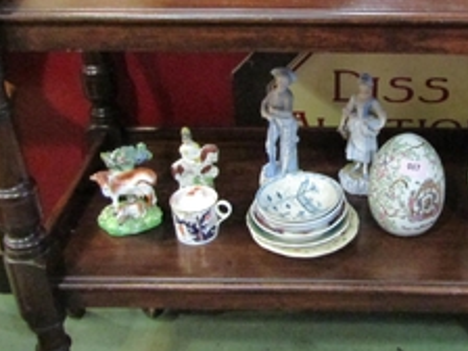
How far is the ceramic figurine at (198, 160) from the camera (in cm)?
130.3
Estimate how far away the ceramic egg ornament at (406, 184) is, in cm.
123.7
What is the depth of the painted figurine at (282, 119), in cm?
132.2
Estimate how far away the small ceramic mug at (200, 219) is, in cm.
124.0
